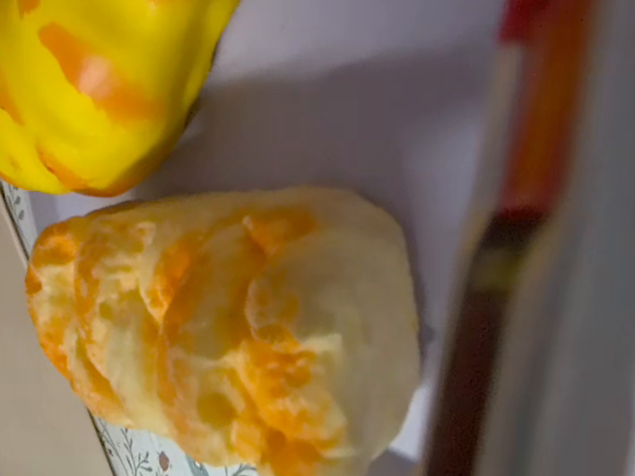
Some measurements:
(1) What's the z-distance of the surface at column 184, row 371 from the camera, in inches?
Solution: It's roughly 4.6 inches from the lens.
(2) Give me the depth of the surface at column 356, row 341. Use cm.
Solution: Depth: 11.2 centimetres.
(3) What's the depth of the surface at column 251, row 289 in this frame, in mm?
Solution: Roughly 109 millimetres.
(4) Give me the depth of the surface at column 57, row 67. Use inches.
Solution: The surface at column 57, row 67 sits about 5.3 inches away.
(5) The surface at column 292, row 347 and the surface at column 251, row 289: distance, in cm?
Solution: roughly 1.2 centimetres
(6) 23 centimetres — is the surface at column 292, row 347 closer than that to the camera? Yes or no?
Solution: Yes
